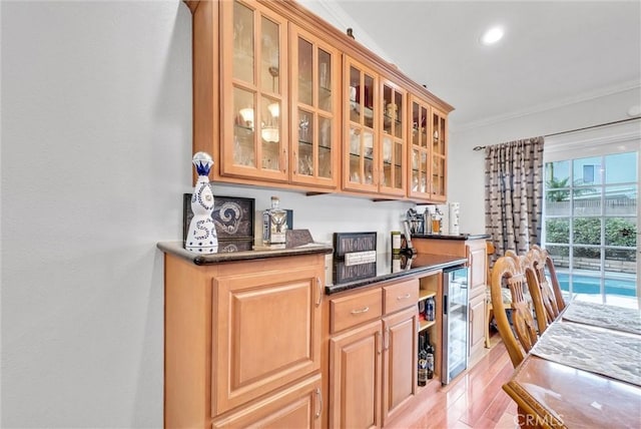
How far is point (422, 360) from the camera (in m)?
1.993
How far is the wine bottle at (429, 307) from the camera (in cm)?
209.0
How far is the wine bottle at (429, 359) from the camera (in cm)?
206.8
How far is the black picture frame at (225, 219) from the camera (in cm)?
141.0
